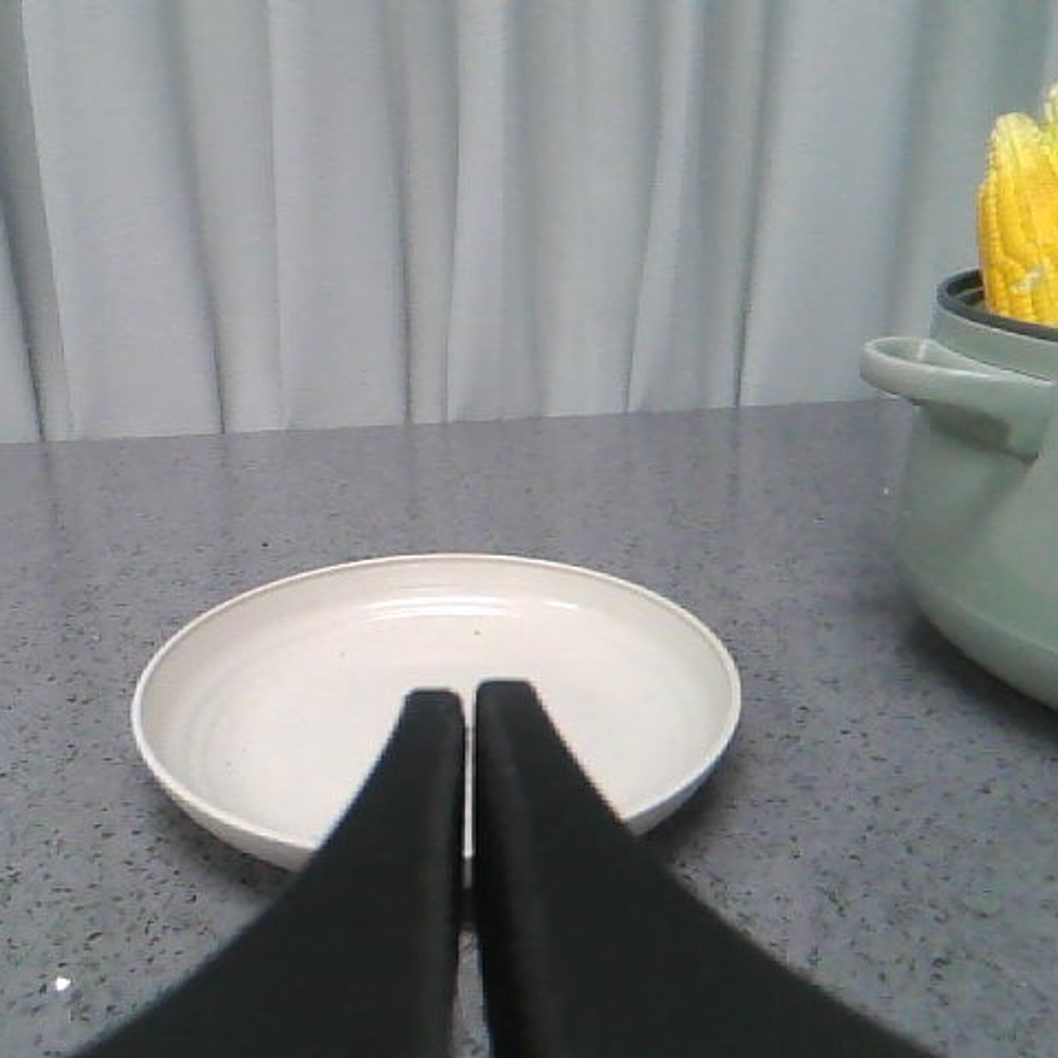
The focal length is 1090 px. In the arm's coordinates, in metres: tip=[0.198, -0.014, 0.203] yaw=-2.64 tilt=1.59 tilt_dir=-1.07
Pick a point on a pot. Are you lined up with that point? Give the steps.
Pot: pixel (1045, 523)
Where the gripper would land if lowered vertically: below the picture
Error right in the picture ≈ 0.184 m
Error up in the picture ≈ 0.215 m
Picture right, in the arm's axes = (cos(yaw), sin(yaw)) = (cos(-2.64), sin(-2.64)) = (-0.877, -0.481)
Picture up, in the arm's axes = (-sin(yaw), cos(yaw)) = (0.481, -0.877)
Move = error right × picture right + error up × picture up = 0.184 × (-0.877, -0.481) + 0.215 × (0.481, -0.877) = (-0.058, -0.277) m
Target = tip + move = (0.198, -0.014) + (-0.058, -0.277) = (0.140, -0.291) m
Distance to move = √((-0.058)² + (-0.277)²) = 0.283 m
Lined up (within 0.02 m)? 0.283 ≥ 0.02, so no
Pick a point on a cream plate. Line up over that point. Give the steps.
Cream plate: pixel (265, 706)
Where the gripper would land if lowered vertically: below the picture
Error right in the picture ≈ -0.069 m
Error up in the picture ≈ 0.234 m
Picture right, in the arm's axes = (cos(yaw), sin(yaw)) = (cos(-2.64), sin(-2.64)) = (-0.877, -0.481)
Picture up, in the arm's axes = (-sin(yaw), cos(yaw)) = (0.481, -0.877)
Move = error right × picture right + error up × picture up = -0.069 × (-0.877, -0.481) + 0.234 × (0.481, -0.877) = (0.173, -0.172) m
Target = tip + move = (0.198, -0.014) + (0.173, -0.172) = (0.371, -0.186) m
Distance to move = √(0.173² + (-0.172)²) = 0.244 m
Lined up to begin with (within 0.02 m)? 0.244 ≥ 0.02, so no
